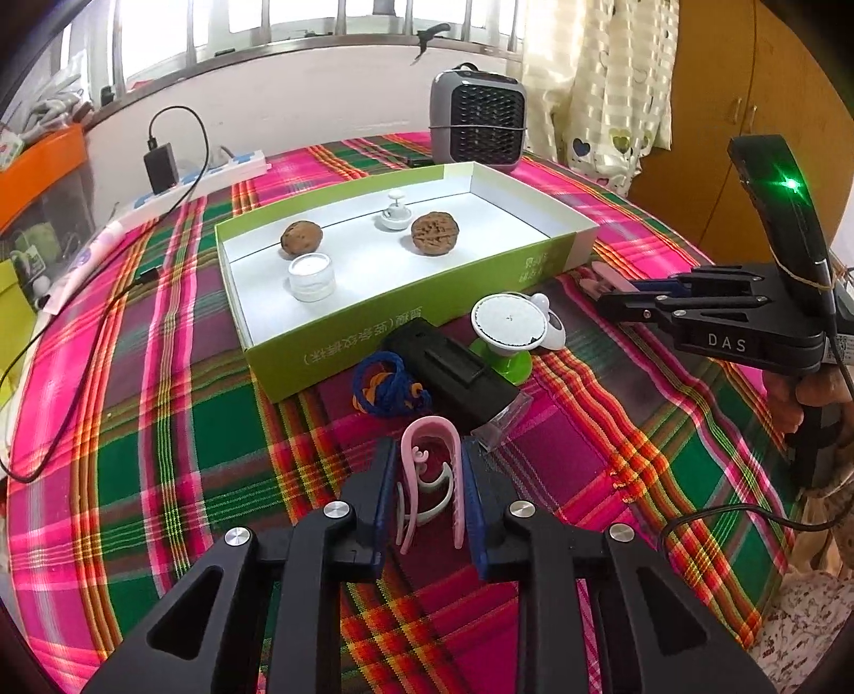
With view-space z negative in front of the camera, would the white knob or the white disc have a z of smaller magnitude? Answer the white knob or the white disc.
The white disc
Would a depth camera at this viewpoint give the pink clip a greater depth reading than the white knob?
No
